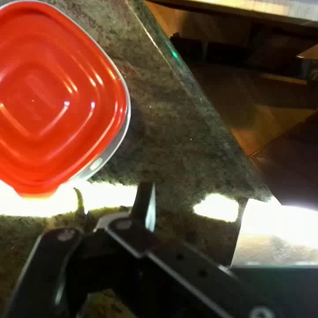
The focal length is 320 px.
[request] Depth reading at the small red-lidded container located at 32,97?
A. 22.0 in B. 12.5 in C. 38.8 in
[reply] B
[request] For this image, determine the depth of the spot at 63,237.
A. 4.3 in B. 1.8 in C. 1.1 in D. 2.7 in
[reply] A
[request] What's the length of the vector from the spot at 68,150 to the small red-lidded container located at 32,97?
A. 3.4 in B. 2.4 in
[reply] B
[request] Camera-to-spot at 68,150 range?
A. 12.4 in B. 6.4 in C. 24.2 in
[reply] A
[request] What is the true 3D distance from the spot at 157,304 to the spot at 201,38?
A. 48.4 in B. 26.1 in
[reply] A
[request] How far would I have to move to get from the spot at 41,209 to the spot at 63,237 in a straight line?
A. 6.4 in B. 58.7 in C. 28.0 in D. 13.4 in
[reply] D
